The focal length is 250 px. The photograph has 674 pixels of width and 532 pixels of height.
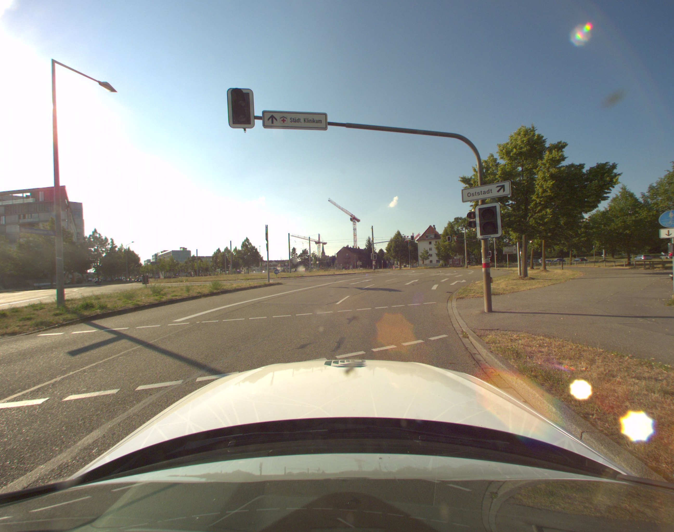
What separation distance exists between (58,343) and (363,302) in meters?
8.57

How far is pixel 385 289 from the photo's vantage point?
1533 cm

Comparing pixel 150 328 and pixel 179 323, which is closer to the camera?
pixel 150 328

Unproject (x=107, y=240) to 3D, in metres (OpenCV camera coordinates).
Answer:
(-53.96, -5.46, 58.19)

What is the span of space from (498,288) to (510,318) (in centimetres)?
747

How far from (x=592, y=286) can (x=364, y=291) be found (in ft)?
34.3

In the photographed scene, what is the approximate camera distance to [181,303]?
38.0 ft

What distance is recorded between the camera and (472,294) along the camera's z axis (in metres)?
11.0

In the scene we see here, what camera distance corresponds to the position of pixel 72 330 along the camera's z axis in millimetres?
6657

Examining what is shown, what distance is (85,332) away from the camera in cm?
642

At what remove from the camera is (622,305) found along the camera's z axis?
22.7ft

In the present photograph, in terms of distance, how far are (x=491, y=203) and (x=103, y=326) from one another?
18.8m

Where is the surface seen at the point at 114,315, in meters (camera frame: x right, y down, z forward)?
(-7.72, 1.72, 8.58)

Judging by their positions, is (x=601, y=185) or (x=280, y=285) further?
(x=280, y=285)

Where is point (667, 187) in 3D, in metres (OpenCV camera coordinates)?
(24.26, -5.68, 18.81)

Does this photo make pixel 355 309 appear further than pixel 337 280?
No

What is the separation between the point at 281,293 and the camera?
1483 cm

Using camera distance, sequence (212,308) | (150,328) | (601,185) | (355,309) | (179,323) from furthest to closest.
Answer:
1. (601,185)
2. (212,308)
3. (355,309)
4. (179,323)
5. (150,328)

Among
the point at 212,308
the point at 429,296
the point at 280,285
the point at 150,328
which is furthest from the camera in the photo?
the point at 280,285

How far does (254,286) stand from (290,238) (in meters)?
36.3

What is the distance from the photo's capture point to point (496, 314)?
23.2 ft

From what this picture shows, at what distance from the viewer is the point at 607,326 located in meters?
5.16

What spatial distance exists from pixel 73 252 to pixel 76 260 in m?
1.70
